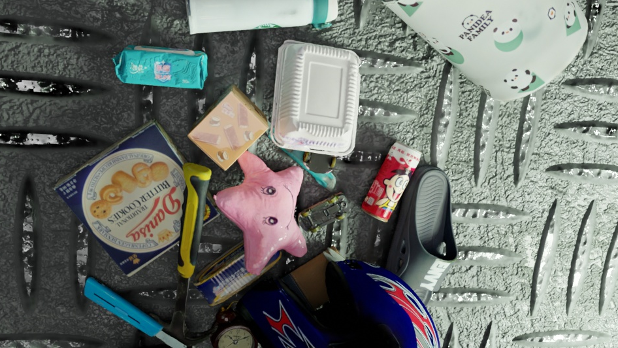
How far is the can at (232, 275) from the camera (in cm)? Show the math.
Edge pixels: (207, 301), (279, 251)
Physical size ≈ 14.6 cm
Size in the image = √((279 - 207)² + (301 - 251)²) = 88 px
Focal length ≈ 600 px
Depth = focal length · physical size / size in the image = 600 · 14.6 / 88 = 99.5 cm
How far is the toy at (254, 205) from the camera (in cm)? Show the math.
Edge pixels: (253, 154), (254, 275)
Physical size ≈ 18.8 cm
Size in the image = √((254 - 253)² + (275 - 154)²) = 121 px
Depth = focal length · physical size / size in the image = 600 · 18.8 / 121 = 93.2 cm
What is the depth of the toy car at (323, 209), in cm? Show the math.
Edge pixels: (299, 225), (348, 200)
Physical size ≈ 9.3 cm
Size in the image = √((348 - 299)² + (225 - 200)²) = 55 px
Depth = focal length · physical size / size in the image = 600 · 9.3 / 55 = 101.5 cm
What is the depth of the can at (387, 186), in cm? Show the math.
Edge pixels: (409, 147), (373, 217)
Physical size ≈ 13.4 cm
Size in the image = √((409 - 373)² + (217 - 147)²) = 79 px
Depth = focal length · physical size / size in the image = 600 · 13.4 / 79 = 101.8 cm
